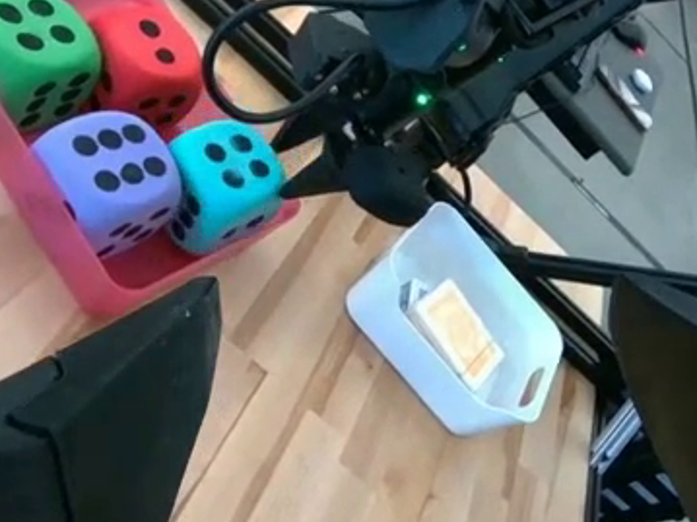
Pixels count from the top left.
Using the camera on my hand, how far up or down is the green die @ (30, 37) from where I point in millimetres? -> 7 mm up
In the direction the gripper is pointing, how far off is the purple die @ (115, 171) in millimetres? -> 302 mm
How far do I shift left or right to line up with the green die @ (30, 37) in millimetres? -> 244 mm to the left
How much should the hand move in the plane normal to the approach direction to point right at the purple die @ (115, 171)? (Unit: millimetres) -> 177 mm to the left, then 76 mm down
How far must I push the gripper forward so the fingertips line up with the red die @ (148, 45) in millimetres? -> 411 mm
